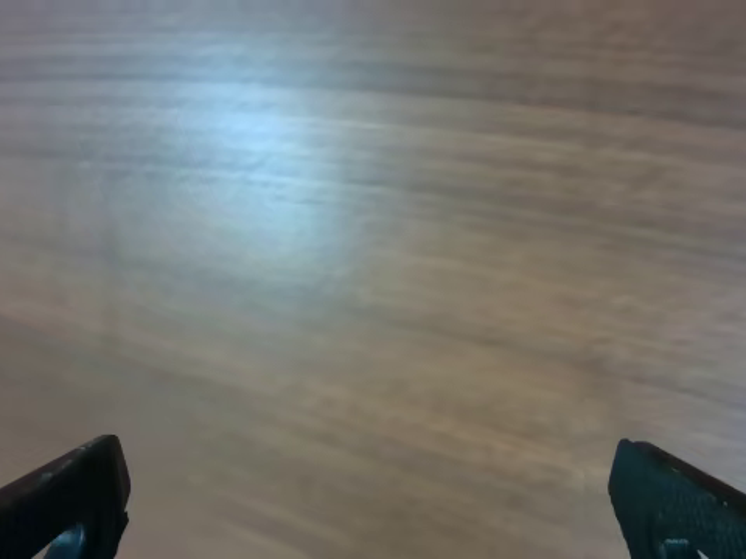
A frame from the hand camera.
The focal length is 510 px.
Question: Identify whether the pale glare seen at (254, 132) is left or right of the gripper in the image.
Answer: Left.

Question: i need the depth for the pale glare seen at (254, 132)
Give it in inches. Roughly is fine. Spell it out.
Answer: Ten inches.

